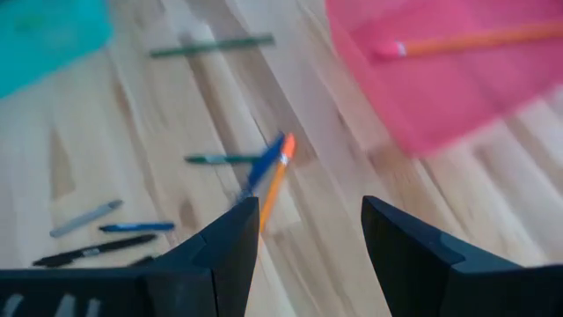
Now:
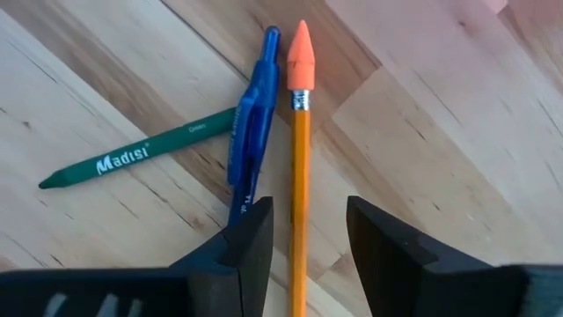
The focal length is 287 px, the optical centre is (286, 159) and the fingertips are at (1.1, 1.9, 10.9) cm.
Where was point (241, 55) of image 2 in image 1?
[269, 137]
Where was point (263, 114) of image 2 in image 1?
[268, 159]
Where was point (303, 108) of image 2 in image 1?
[283, 161]
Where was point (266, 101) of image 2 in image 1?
[271, 155]
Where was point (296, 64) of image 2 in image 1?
[285, 146]
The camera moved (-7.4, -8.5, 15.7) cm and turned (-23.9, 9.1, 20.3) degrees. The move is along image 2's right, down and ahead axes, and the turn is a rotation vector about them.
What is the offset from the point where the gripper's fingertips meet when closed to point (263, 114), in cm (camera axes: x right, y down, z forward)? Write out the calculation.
In image 1: (268, 159)
Lens distortion: small
Corrected for the turn = (268, 159) rotated by (23.9, -9.1, -20.3) degrees = (196, 49)
Disparity in x = 196 − 263 = -67 px
Pixels from centre = 196 − 286 = -90 px
Depth = (focal length × move right − pixels from centre × move ahead) ÷ disparity = (287 × (-7.4) − (-90) × 15.7) ÷ (-67) = (-2123.8 − (-1413)) ÷ (-67) = -710.8 ÷ (-67) = 10.6 cm
Right of the camera = (x − centre x) × depth ÷ focal length = (263 − 286) × 10.6 ÷ 287 = -0.8 cm
Down from the camera = (y − centre y) × depth ÷ focal length = (114 − 159) × 10.6 ÷ 287 = -1.7 cm
Offset = (right, down, depth) − fingertips = (-0.8, -1.7, 10.6) − (1.1, 1.9, 10.9) = (-1.9, -3.6, -0.3) cm
Between the fingers? no
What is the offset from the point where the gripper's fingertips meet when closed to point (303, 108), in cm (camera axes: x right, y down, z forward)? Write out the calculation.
In image 1: (283, 161)
Lens distortion: small
Corrected for the turn = (283, 161) rotated by (23.9, -9.1, -20.3) degrees = (213, 46)
Disparity in x = 213 − 303 = -90 px
Pixels from centre = 213 − 286 = -73 px
Depth = (focal length × move right − pixels from centre × move ahead) ÷ disparity = (287 × (-7.4) − (-73) × 15.7) ÷ (-90) = (-2123.8 − (-1146.1)) ÷ (-90) = -977.7 ÷ (-90) = 10.9 cm
Right of the camera = (x − centre x) × depth ÷ focal length = (303 − 286) × 10.9 ÷ 287 = 0.6 cm
Down from the camera = (y − centre y) × depth ÷ focal length = (108 − 159) × 10.9 ÷ 287 = -1.9 cm
Offset = (right, down, depth) − fingertips = (0.6, -1.9, 10.9) − (1.1, 1.9, 10.9) = (-0.5, -3.8, 0.0) cm
Between the fingers? no
